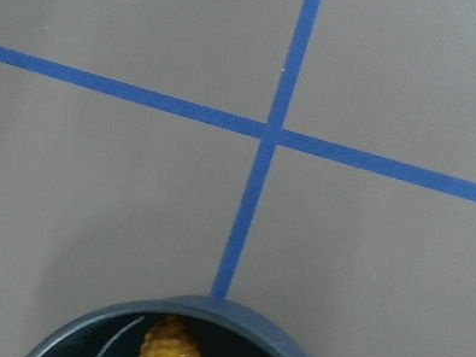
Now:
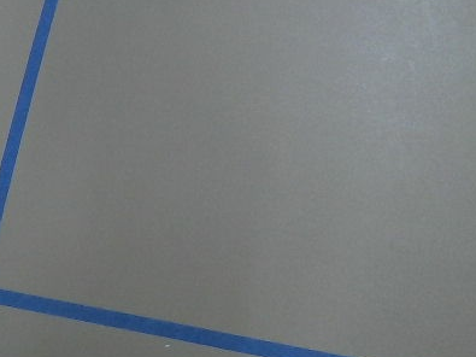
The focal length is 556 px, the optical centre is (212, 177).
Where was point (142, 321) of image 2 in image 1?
[463, 185]
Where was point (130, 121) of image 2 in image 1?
out of view
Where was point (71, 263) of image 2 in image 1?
[383, 113]
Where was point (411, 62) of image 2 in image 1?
out of view
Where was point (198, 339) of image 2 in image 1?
out of view
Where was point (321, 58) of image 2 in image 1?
out of view
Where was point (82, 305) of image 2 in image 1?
[393, 160]
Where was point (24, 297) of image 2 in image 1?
[326, 144]
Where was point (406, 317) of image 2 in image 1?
out of view
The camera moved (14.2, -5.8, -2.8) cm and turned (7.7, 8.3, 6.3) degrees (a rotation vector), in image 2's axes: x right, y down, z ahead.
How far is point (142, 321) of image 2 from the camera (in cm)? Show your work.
Same point in image 1: (463, 185)
Lens distortion: small
Corrected for the turn = (463, 185) rotated by (-7.7, -8.3, -6.3) degrees = (376, 236)
Shift in x = 376 - 142 = 234 px
Pixels from centre = 376 - 212 = 164 px
Depth = (focal length · move right - pixels from centre · move ahead) / shift = (556 · 14.2 - 164 · (-2.8)) / 234 = (7895.2 - (-459.2)) / 234 = 8354.4 / 234 = 35.7 cm
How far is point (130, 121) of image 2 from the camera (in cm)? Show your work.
Same point in image 1: out of view, so can't triangulate
Depth by eye ≈ 38.5 cm
